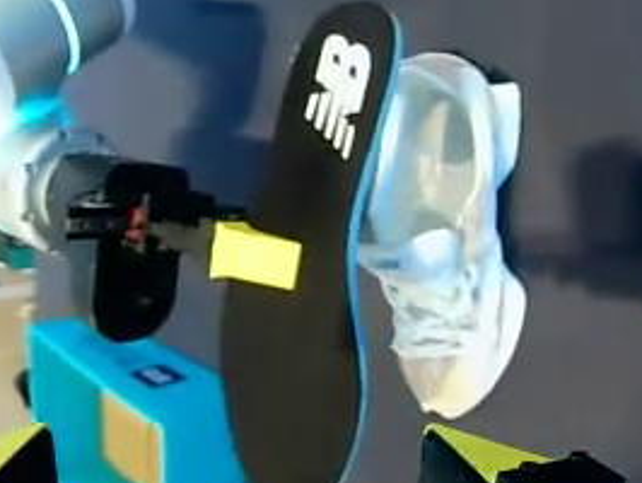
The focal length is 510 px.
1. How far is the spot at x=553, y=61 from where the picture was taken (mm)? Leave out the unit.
374
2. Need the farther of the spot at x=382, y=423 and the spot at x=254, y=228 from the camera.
spot at x=382, y=423
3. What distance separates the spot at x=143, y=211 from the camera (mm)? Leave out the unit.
260
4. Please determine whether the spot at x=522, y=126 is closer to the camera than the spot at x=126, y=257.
no
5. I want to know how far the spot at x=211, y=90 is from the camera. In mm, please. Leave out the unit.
609
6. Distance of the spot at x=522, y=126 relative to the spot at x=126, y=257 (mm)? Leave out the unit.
323
